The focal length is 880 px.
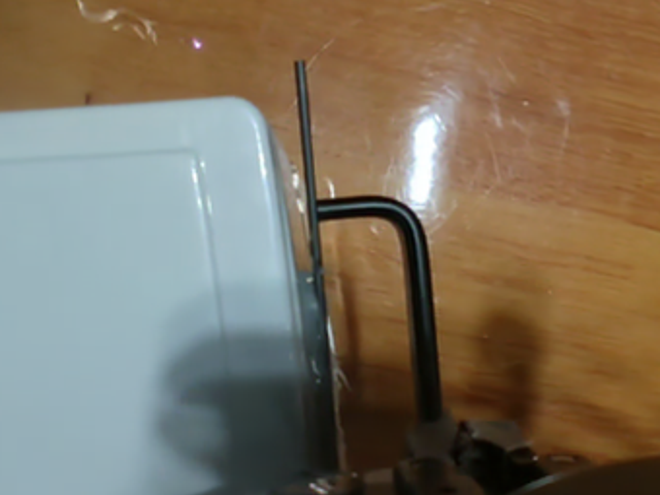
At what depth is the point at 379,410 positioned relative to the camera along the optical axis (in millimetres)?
387

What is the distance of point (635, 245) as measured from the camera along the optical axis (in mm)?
384

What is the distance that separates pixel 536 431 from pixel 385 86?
16.4 cm

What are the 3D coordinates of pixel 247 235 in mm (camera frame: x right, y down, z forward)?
(-18, -2, 186)

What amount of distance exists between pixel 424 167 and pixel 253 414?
22.0 centimetres

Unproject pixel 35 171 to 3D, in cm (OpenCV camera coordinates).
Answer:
(-6.2, -1.6, 18.5)

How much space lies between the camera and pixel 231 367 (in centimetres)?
18.5

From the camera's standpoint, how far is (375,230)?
387 millimetres

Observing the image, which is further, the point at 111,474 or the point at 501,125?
the point at 501,125

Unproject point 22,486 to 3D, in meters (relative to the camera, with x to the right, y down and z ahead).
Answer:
(-0.065, 0.051, 0.185)

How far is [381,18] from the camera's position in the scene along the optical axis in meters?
0.39

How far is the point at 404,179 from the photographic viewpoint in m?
0.39

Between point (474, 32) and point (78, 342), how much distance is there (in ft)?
0.84

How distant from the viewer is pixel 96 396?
0.607 ft

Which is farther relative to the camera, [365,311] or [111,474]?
[365,311]

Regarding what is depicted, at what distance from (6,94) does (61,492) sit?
0.25 m

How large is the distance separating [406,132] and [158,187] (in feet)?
0.71

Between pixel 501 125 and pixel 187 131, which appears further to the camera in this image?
pixel 501 125

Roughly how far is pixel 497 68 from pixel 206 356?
24.4 cm

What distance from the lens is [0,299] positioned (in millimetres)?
185

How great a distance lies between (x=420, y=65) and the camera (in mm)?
385
